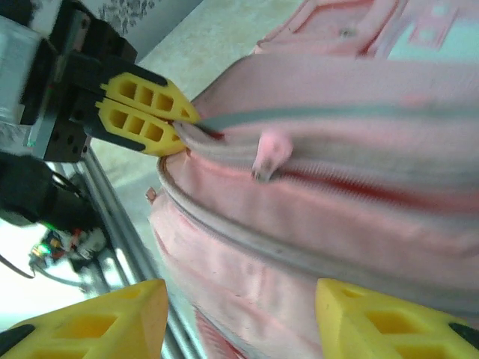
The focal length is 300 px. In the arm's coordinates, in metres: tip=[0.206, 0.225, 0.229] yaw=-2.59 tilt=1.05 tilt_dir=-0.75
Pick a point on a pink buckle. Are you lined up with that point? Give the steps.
Pink buckle: pixel (432, 26)
Where the gripper would land if it went straight down: (340, 334)
Offset right in the image ~ 0.132 m
Offset up in the image ~ 0.225 m
Image right, in the arm's axes = (cos(yaw), sin(yaw)) = (cos(-2.59), sin(-2.59)) = (-0.852, -0.524)
Image up, in the arm's axes = (-sin(yaw), cos(yaw)) = (0.524, -0.852)
Move = offset right * image right + offset up * image up = 0.132 * (-0.852, -0.524) + 0.225 * (0.524, -0.852) = (0.005, -0.261) m
Target = tip + move = (0.206, 0.225) + (0.005, -0.261) = (0.211, -0.036) m
Length of the move = sqrt(0.005**2 + (-0.261)**2) = 0.261 m
Lined up (within 0.02 m)? 0.261 >= 0.02, so no
